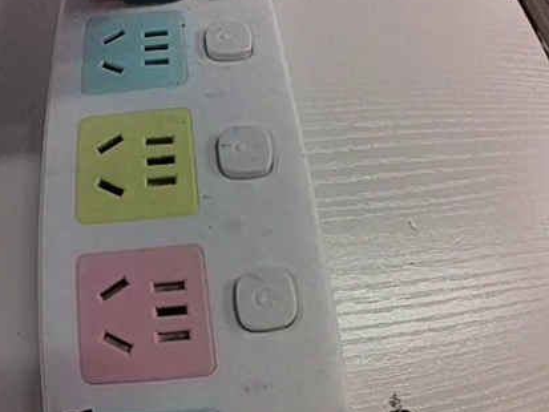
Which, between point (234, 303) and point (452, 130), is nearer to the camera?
point (234, 303)

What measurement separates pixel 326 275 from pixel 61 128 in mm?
87

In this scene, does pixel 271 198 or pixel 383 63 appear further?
pixel 383 63

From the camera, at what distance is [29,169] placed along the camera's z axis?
0.480ft

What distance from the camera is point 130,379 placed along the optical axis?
10.0 centimetres

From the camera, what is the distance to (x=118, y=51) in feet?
0.440

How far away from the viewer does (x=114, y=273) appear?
0.359ft

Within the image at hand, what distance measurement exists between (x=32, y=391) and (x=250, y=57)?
0.127 meters

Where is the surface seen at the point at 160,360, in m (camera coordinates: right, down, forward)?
(-0.027, 0.038, 0.103)

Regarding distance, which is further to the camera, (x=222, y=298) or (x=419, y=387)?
(x=419, y=387)

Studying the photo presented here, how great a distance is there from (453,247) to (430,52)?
0.092m

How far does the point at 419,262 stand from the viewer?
0.154m

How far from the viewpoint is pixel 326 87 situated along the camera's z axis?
0.175 meters

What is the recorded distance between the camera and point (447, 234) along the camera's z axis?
16.0 centimetres

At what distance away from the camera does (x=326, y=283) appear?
11.6 cm

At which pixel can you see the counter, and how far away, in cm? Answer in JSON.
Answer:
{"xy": [451, 189], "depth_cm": 16.7}

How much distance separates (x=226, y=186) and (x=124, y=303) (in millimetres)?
41

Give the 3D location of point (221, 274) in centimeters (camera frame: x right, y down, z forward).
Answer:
(-1.3, 1.7, 11.3)
